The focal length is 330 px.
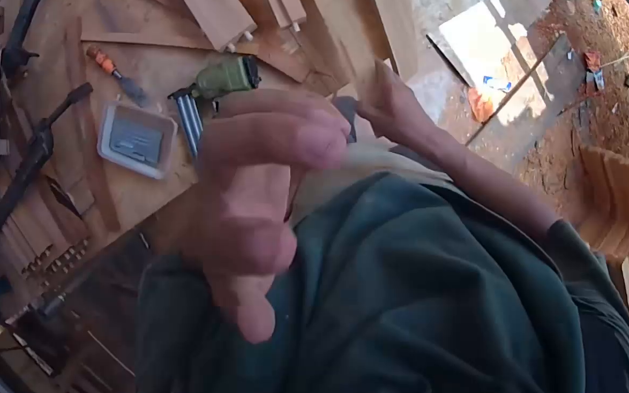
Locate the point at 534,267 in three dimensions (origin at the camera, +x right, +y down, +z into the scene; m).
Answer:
(0.167, 0.063, 0.210)

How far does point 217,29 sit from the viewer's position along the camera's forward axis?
0.469 m

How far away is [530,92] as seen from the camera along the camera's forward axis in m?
1.333

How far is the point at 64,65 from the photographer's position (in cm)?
50.9

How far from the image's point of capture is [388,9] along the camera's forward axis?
48.2 cm

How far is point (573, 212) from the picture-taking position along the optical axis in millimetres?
1486

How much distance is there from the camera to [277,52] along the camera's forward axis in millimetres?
523

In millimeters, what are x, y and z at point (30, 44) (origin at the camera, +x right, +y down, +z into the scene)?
(-675, -310, 491)

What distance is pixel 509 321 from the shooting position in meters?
0.180

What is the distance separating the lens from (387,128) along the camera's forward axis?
44.7 cm

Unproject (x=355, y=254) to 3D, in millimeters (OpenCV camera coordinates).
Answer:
(33, 48, 262)

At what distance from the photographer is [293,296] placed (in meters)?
0.241
